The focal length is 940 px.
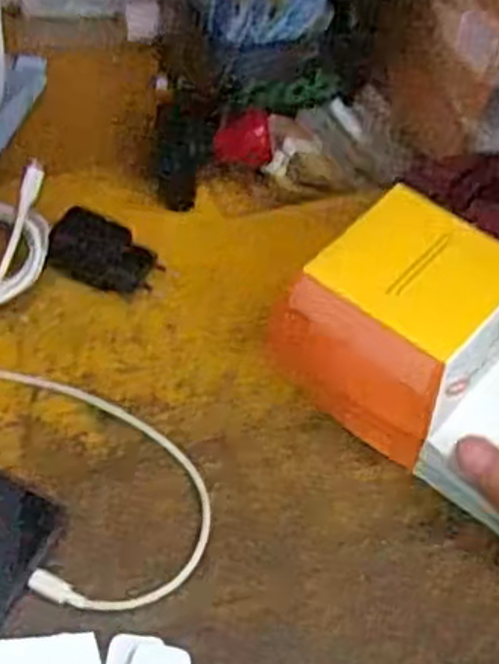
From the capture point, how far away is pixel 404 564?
18.91 inches

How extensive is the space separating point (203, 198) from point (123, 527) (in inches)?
9.04

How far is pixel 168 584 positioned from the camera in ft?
1.485

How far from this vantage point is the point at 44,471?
0.480 m

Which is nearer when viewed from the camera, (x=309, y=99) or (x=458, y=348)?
(x=458, y=348)

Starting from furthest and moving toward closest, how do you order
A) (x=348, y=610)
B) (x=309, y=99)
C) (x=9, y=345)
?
1. (x=309, y=99)
2. (x=9, y=345)
3. (x=348, y=610)

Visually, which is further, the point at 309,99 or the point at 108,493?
the point at 309,99

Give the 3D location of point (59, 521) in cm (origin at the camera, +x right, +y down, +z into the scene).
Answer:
(-9.5, 9.5, 46.1)

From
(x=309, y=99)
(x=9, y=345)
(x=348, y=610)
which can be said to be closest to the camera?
(x=348, y=610)

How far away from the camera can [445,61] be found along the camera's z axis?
0.583m

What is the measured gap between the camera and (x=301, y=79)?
2.051 feet

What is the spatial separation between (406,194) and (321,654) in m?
0.246

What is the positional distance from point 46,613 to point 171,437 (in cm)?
11.9

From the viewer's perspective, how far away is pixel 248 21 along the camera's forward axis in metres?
0.581

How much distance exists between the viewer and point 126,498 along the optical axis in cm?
47.5

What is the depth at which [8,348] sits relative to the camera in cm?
52.1

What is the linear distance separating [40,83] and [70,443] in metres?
0.286

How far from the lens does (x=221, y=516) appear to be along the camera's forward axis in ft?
1.577

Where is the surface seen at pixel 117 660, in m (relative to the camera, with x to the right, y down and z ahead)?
(-0.061, 0.151, 0.422)

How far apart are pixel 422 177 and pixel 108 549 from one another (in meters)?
0.303

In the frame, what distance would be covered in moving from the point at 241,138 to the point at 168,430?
200 millimetres

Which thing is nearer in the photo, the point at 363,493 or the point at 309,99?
the point at 363,493

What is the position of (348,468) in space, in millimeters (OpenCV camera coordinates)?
(53, 74, 514)
